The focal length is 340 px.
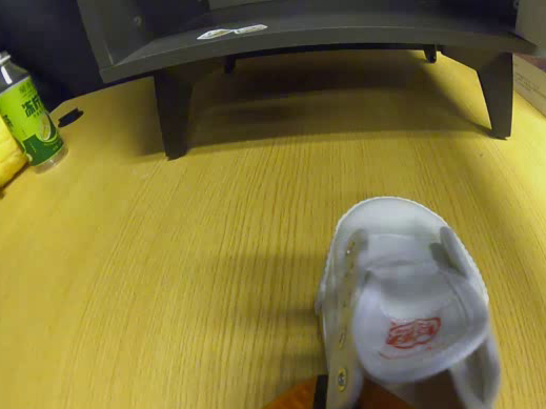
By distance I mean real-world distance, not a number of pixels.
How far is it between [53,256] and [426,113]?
0.411m

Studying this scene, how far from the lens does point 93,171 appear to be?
36.8 centimetres

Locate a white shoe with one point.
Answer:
(406, 309)

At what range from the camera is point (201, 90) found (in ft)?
1.496

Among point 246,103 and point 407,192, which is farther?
point 246,103

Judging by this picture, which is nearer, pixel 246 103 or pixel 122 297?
pixel 122 297

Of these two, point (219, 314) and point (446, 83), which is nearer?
point (219, 314)

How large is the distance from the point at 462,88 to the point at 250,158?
0.929 feet

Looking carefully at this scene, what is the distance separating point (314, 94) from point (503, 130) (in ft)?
0.715

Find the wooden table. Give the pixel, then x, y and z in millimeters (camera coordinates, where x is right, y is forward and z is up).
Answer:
(130,267), at (-113, 250, -52)

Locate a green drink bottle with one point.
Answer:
(25, 115)

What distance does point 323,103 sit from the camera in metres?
0.368

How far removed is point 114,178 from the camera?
0.344m

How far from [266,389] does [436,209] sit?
18.3 centimetres

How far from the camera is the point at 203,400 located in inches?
6.57

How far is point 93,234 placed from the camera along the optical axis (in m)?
0.287

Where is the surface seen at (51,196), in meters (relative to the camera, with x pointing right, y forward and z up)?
(-0.275, 0.359, 0.020)

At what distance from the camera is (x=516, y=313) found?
16.2 centimetres

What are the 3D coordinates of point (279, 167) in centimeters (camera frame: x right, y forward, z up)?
(0.5, 29.8, 3.7)

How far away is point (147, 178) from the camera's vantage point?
1.079 feet
